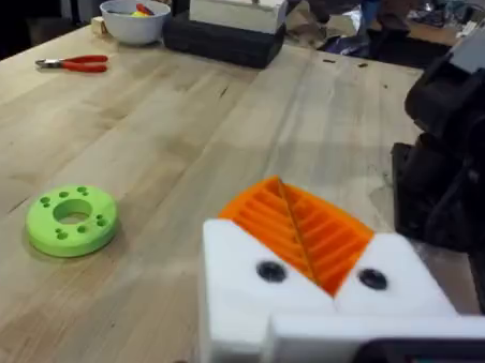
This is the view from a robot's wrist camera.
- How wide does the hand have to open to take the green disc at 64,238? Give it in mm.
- 83 mm
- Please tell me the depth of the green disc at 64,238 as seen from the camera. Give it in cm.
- 36.7 cm
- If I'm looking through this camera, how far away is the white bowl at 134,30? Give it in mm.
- 813 mm
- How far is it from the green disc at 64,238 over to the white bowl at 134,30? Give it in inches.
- 22.6 in
